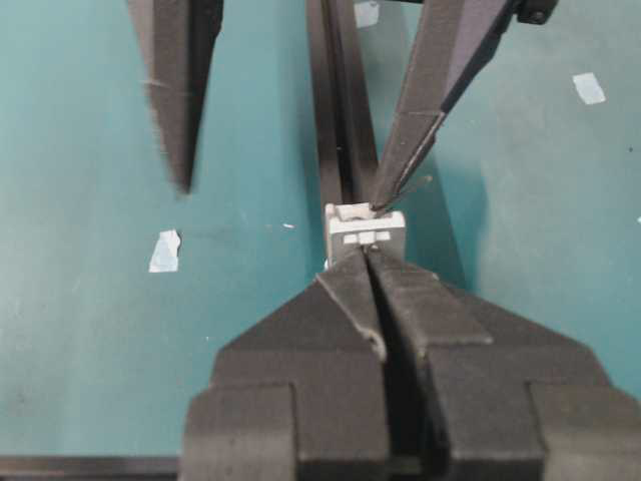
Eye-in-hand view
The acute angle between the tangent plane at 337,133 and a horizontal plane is 33 deg.
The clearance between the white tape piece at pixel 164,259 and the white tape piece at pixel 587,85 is 177mm.
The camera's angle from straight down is 36 deg.
